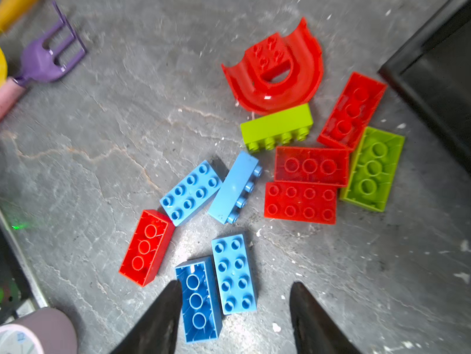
Q: Would a robot be mistaken if it reported that the green brick at (375, 157) appears right of the blue brick at (190, 194) in the camera image? Format: JSON
A: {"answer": "no"}
Q: On a round trip from its current spot to the blue brick at (190, 194) and back, does the gripper's outbound leg head left in the camera view? Format: JSON
A: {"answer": "yes"}
Q: Should someone push the green brick at (375, 157) rightward, as the camera sees it, to bring it within the gripper's reach? Format: JSON
A: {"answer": "no"}
